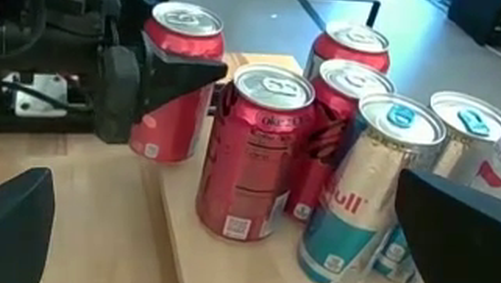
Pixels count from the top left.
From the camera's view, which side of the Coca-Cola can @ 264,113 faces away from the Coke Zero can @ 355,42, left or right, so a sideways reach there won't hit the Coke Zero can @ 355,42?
left
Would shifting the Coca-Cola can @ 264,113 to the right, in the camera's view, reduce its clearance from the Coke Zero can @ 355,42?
yes
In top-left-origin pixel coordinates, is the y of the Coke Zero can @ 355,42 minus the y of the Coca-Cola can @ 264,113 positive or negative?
negative
